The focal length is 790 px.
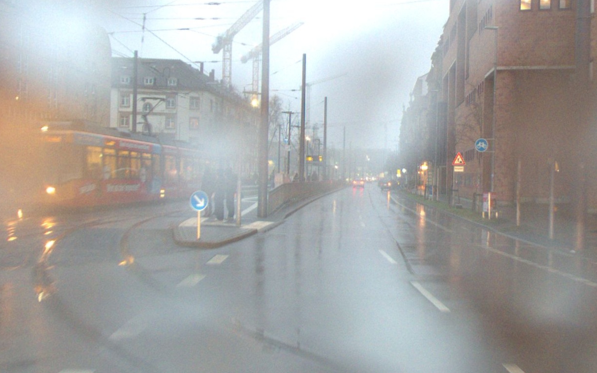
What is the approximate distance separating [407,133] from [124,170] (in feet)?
110

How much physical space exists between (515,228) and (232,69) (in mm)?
16235

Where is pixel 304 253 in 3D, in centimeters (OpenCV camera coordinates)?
(14, 142, 1782)

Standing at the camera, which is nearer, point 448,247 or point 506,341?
point 506,341

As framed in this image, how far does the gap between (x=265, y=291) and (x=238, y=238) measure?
1266mm

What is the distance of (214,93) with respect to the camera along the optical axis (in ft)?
58.1

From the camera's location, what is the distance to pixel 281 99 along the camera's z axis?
1796cm

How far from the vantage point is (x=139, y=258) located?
57.2ft

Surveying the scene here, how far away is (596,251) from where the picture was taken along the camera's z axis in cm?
2060

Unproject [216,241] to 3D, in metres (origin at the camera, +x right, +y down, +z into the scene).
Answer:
(-1.80, 1.15, 17.62)

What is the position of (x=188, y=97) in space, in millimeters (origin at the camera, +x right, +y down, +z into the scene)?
(-2414, -1870, 17625)

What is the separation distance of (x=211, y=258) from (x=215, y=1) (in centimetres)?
539

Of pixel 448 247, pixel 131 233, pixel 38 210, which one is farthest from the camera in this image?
pixel 448 247

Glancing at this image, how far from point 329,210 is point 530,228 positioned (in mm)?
14843

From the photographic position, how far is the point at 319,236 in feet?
58.9

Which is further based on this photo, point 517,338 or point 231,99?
point 231,99

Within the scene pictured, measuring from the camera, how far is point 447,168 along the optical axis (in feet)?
160

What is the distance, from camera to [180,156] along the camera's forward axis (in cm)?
1771

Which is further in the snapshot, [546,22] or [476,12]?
[476,12]

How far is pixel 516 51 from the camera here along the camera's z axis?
163 feet

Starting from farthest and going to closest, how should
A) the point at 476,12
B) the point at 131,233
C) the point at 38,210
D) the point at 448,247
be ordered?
the point at 476,12 > the point at 448,247 > the point at 38,210 > the point at 131,233

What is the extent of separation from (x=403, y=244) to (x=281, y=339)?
32.3 meters

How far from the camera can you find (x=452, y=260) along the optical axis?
48.7 meters
